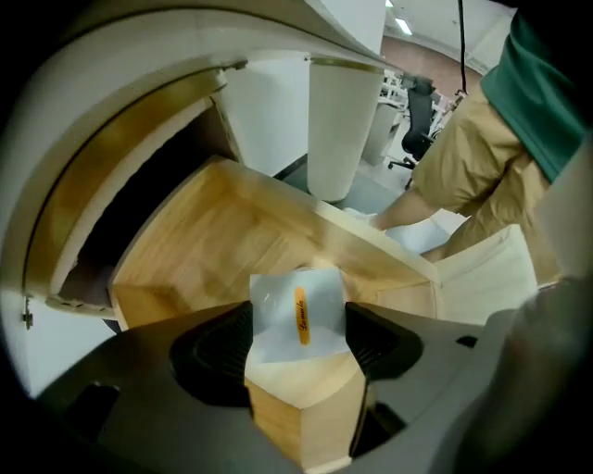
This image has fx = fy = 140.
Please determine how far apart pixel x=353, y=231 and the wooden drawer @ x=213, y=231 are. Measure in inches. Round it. approx. 8 in
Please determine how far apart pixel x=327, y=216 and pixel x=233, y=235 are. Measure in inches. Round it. approx. 6 in
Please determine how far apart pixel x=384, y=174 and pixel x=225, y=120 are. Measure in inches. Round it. approx. 71 in
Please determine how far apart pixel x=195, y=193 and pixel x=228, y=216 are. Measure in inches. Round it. approx. 3 in
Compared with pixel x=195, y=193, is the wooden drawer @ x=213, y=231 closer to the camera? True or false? false
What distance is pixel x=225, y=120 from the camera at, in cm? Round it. approx. 11 cm
